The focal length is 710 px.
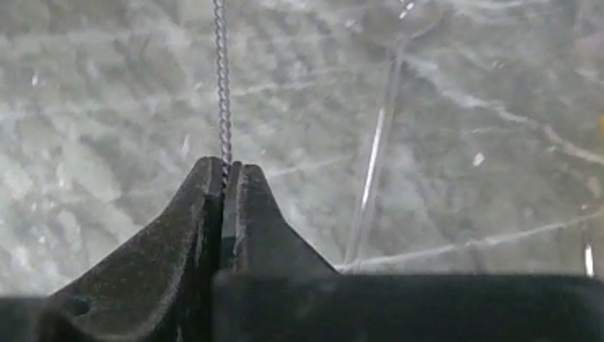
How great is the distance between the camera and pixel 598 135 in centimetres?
31.9

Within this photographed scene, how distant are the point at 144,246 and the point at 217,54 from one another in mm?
197

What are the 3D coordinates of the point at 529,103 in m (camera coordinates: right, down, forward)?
(0.099, -0.030, 0.313)

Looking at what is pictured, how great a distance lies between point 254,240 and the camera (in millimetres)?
99

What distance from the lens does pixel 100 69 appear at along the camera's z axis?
0.27 m

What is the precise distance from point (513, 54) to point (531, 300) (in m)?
0.29

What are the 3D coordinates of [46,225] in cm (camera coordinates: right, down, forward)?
(-9.7, 2.0, 26.6)

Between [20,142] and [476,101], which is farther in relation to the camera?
[476,101]

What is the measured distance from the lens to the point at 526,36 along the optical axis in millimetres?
315

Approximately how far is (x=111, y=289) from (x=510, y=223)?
0.25 metres

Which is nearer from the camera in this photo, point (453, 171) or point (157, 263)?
point (157, 263)

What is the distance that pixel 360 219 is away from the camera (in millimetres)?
293

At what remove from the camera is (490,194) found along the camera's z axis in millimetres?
306

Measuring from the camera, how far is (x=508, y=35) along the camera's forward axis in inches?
12.32

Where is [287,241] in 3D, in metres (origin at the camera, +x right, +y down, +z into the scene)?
(-0.002, 0.010, 0.099)

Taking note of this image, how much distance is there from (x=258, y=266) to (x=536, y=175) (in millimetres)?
245

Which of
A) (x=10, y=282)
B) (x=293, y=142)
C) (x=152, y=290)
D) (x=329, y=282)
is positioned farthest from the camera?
(x=293, y=142)

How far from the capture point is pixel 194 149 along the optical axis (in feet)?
0.92

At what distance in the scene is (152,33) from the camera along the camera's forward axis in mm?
279

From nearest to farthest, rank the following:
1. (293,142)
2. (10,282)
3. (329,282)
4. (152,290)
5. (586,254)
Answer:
(329,282) < (152,290) < (10,282) < (293,142) < (586,254)

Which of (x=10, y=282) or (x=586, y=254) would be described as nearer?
(x=10, y=282)

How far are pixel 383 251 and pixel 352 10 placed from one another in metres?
0.10

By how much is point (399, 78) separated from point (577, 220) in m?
0.10
